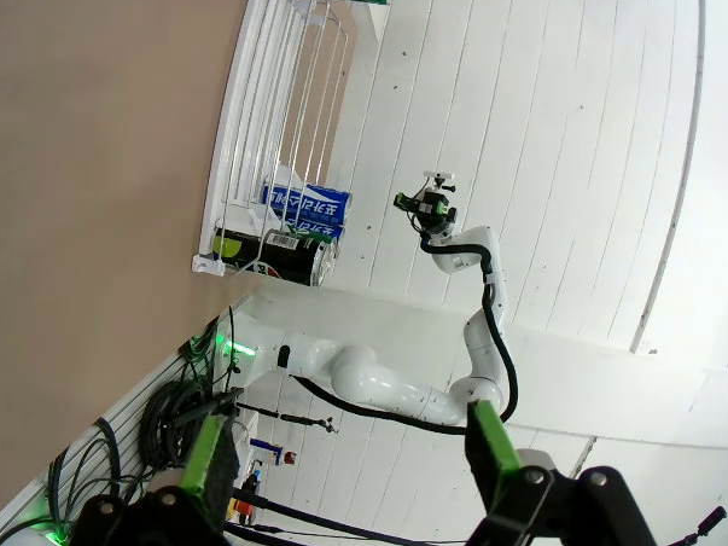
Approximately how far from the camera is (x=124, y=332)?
0.36m

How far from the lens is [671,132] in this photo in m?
1.88

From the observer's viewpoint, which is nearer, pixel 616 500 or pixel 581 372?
pixel 616 500

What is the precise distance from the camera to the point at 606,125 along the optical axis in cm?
191.9

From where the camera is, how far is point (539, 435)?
2284mm

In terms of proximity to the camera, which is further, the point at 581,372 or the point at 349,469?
the point at 349,469

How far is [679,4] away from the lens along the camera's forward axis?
5.445 ft

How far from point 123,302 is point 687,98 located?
8.763 ft

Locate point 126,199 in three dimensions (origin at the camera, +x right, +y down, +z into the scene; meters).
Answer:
(-0.197, -0.061, 0.323)

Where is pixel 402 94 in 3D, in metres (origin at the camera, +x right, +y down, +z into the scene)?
(0.186, -0.859, 1.992)

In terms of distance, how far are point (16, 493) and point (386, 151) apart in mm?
2018

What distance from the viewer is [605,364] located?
2141mm

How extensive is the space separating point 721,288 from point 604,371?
933 millimetres

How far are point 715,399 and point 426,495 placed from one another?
2028 mm

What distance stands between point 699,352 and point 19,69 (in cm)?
300.7

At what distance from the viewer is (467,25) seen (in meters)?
1.88

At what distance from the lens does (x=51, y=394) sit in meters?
0.26

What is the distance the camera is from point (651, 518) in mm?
2399

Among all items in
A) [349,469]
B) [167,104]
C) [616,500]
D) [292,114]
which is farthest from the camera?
[349,469]

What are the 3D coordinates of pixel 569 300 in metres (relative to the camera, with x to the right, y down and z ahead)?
(1.072, 0.138, 2.117)

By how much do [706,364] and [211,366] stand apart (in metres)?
2.76

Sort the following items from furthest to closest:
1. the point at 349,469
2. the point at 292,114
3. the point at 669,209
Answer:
1. the point at 349,469
2. the point at 669,209
3. the point at 292,114

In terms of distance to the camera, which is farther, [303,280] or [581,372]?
[581,372]
